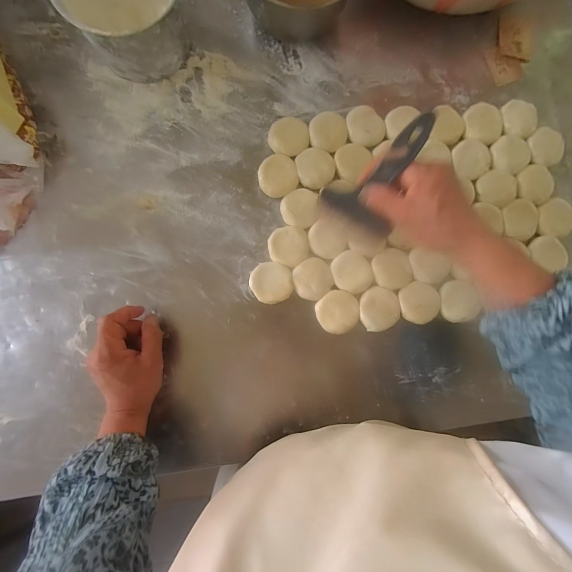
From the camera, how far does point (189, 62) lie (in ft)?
1.43

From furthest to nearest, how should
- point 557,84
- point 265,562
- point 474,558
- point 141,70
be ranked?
point 557,84 > point 141,70 > point 265,562 > point 474,558

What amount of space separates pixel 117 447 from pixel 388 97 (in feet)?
1.97

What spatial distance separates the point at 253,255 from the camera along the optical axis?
1.414ft

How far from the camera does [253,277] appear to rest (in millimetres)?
414

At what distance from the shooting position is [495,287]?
0.901ft

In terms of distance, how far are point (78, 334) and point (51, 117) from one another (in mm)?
317

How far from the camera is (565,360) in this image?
0.825 feet

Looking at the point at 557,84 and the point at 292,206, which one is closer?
the point at 292,206

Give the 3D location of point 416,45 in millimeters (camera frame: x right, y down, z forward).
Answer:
(204, -376, 458)

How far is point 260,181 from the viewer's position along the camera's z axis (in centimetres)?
42.7

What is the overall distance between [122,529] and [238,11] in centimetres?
68.0

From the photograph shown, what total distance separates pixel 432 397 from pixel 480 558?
11.57 inches

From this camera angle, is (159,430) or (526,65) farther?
(526,65)

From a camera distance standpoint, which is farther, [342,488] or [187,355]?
[187,355]

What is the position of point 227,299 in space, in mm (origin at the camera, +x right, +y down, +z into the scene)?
(-85, 19, 423)

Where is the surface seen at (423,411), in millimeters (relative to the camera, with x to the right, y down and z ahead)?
(196, 179, 419)

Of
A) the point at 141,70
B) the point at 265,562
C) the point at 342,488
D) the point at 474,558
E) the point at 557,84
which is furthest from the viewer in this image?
the point at 557,84

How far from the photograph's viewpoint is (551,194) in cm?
43.3

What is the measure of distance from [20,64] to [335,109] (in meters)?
0.46

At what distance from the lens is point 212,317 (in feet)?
1.38

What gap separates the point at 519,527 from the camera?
15.6cm

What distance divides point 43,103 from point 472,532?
2.159ft
